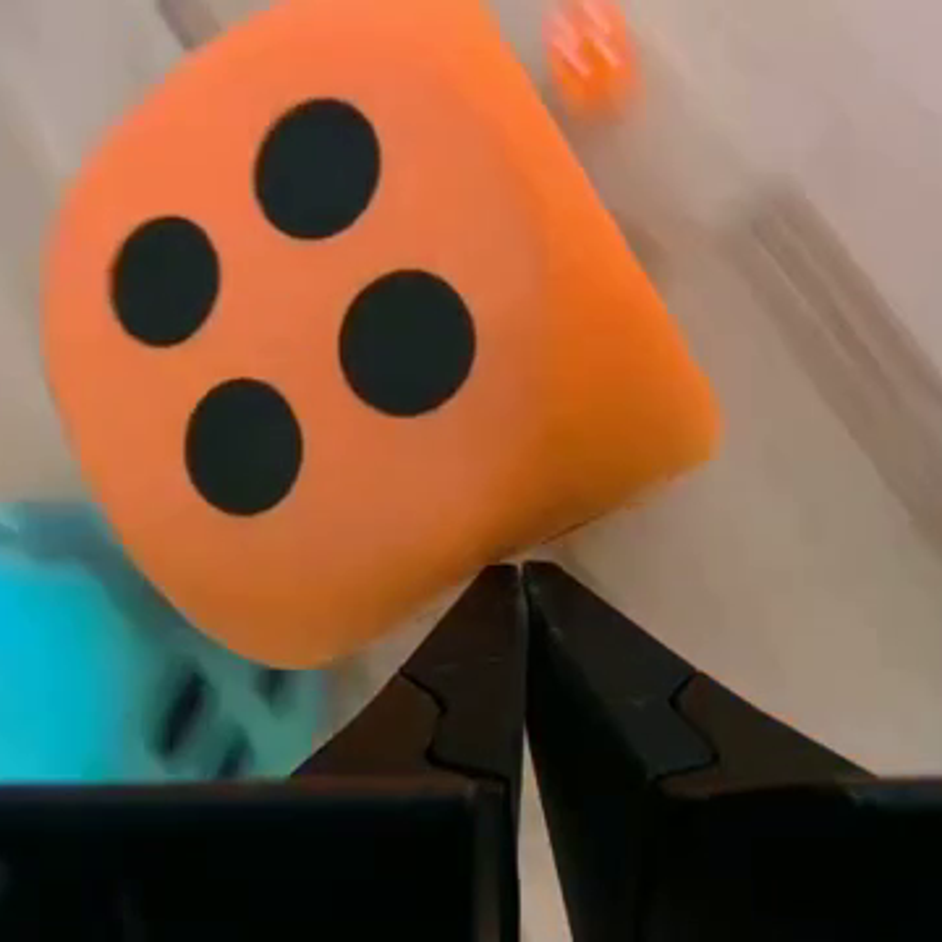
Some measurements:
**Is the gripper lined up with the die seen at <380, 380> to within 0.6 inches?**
No.

